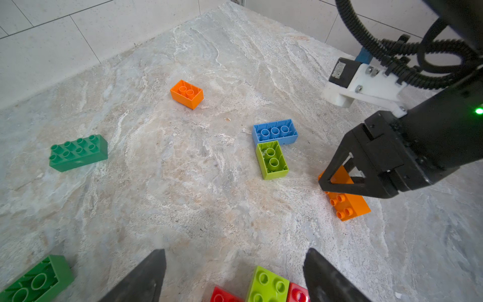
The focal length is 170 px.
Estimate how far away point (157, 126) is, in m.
0.28
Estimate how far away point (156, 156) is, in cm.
25.5
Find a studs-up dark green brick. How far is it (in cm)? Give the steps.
Position in the image: (79, 152)
Endpoints: (75, 140), (81, 166)
Span in pixels = sqrt((81 - 75)^2 + (166 - 140)^2) = 27 px
Actual span ≈ 3.7 cm
Depth = focal length * actual span / span in pixels = 170 * 3.7 / 27 = 23.3 cm
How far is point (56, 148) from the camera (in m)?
0.23
